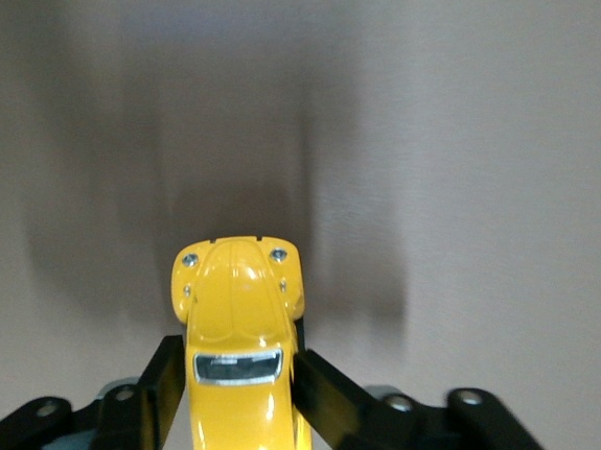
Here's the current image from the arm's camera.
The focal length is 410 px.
Give the straight-line distance between the yellow beetle car and the tool tip. Answer in cm. Answer in JSON. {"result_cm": 5.0}
